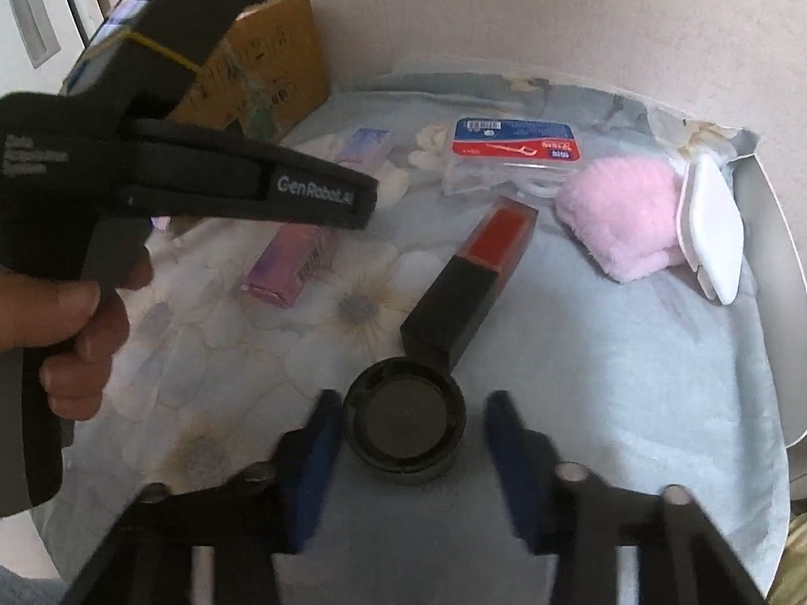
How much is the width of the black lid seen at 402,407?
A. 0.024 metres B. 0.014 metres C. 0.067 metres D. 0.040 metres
D.

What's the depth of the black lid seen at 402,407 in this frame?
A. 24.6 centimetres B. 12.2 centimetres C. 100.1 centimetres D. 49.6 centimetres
B.

